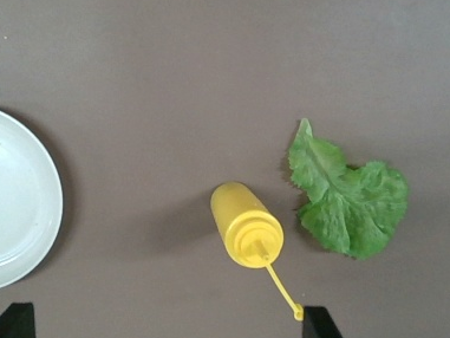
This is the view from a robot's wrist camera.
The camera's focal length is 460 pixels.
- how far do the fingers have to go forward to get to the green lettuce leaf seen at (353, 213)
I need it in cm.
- about 33.2 cm
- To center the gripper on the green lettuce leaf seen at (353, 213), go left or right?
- right
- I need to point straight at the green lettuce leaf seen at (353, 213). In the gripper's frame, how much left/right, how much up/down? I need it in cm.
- 18.0 cm right, 4.9 cm down
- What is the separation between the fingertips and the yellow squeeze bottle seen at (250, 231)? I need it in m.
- about 0.199 m
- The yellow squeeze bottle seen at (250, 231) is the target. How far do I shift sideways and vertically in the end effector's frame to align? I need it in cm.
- 5.0 cm right, 2.6 cm down
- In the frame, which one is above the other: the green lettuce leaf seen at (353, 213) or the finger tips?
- the green lettuce leaf seen at (353, 213)
